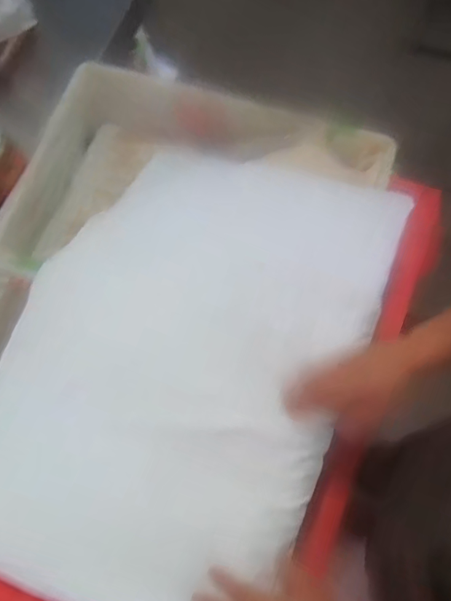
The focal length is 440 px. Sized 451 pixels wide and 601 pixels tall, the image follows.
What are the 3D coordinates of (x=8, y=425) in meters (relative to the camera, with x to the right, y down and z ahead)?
(-0.319, 0.190, 0.655)

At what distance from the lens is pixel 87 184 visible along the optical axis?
915 mm

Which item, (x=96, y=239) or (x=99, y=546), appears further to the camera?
(x=96, y=239)

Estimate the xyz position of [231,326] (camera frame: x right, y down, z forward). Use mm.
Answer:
(13, 47, 722)

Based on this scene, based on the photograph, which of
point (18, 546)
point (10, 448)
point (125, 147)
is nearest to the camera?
point (18, 546)

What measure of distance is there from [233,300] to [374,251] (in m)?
0.241

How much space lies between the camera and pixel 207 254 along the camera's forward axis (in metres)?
0.724

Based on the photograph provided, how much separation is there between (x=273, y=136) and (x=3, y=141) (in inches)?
18.34

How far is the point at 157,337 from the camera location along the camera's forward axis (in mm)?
725

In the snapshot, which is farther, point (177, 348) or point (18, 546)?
point (177, 348)

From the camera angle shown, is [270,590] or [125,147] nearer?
[270,590]

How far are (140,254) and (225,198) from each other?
16.4 cm

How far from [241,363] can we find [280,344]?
71mm

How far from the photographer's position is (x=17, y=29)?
0.845 metres

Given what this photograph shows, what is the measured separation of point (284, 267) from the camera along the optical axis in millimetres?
716

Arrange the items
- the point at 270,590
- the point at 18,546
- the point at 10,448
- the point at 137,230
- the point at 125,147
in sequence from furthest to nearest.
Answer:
1. the point at 125,147
2. the point at 137,230
3. the point at 10,448
4. the point at 18,546
5. the point at 270,590

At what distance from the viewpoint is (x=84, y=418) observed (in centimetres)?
68.0

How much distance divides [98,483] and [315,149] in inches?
26.68

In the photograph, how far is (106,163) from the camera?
93.5 centimetres

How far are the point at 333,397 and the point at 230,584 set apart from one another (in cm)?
27.0

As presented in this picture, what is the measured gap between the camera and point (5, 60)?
2.997 feet

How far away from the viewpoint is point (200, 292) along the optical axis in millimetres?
730

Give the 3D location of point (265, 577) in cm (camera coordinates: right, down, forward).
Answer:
(5.1, 35.3, 51.5)
